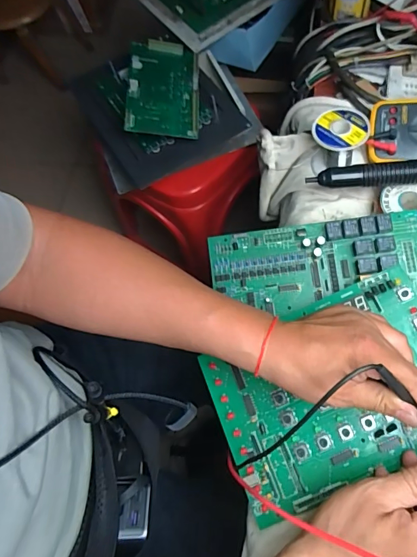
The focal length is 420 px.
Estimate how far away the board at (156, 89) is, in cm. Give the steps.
Edge pixels: (161, 40), (161, 136)
True span: about 16.7 cm
Span in pixels = 136 - 40 = 96 px
Depth = focal length * true span / span in pixels = 420 * 16.7 / 96 = 73.1 cm
